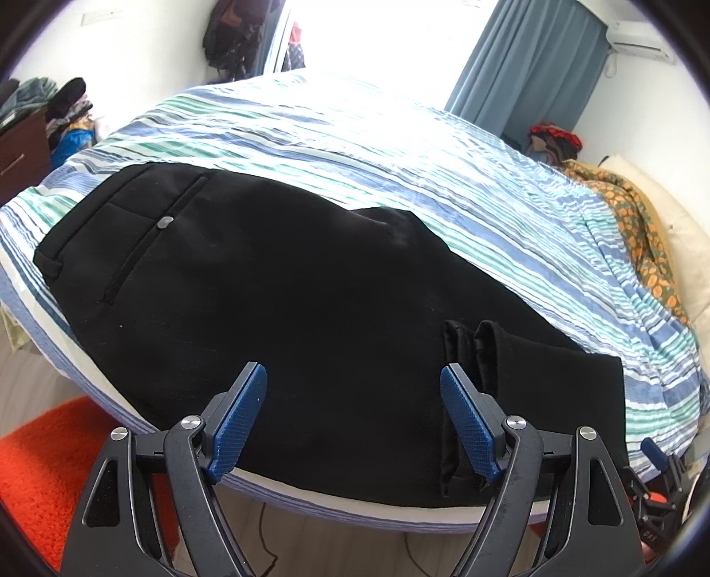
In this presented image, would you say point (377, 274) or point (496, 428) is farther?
point (377, 274)

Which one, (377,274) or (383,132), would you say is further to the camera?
(383,132)

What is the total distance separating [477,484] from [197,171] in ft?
0.973

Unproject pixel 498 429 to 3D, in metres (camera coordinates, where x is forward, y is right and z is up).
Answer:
(0.066, 0.044, -0.041)

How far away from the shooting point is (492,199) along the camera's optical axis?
0.488m

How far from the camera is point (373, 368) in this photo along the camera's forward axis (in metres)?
0.164

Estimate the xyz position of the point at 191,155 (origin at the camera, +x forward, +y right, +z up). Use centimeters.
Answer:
(28.7, -21.8, 18.8)

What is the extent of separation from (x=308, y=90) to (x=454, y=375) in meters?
0.941

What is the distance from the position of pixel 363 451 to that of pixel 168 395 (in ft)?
0.349

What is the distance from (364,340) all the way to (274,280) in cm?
6.9

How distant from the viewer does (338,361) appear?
0.520 feet

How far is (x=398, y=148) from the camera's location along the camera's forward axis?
0.499 meters

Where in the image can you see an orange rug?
(39,470)

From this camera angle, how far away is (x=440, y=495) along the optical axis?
0.121m

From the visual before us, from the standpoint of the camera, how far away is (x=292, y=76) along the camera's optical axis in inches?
29.96

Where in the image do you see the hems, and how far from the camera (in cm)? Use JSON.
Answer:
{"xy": [462, 341], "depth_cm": 19.7}

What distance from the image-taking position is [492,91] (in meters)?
1.526

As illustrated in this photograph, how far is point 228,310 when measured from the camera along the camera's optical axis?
14.9cm

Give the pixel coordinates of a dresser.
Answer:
(23,137)

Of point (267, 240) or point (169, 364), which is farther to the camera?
point (267, 240)
